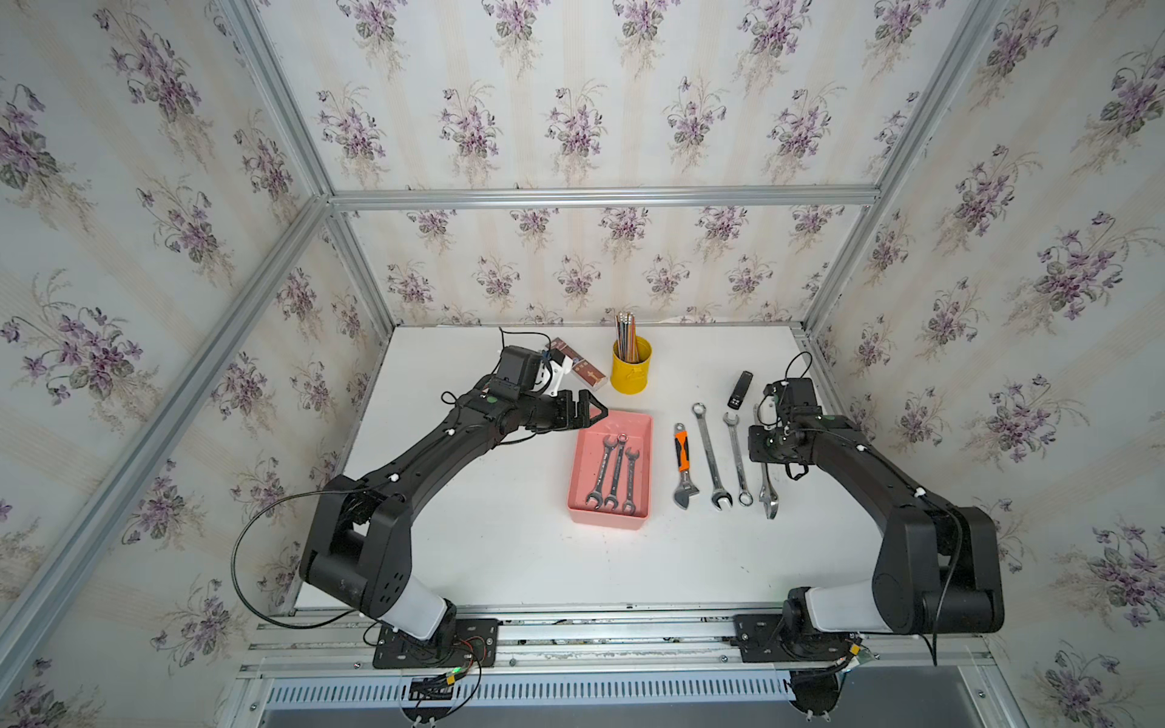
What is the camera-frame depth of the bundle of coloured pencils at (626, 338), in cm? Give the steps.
Actual span ≈ 11.7 cm
Edge pixels: (626, 313), (626, 362)
Span in pixels = 362 - 313 = 49 px
Focal length ≈ 440 px
Distance from the camera = focal length × actual span / span in pixels = 440 × 11.7 / 49 = 105.1 cm
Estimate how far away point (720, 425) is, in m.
1.035
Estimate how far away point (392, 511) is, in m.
0.435
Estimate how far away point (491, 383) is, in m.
0.680
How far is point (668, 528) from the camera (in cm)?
88.3
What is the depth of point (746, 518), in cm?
90.2
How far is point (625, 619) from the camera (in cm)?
78.2
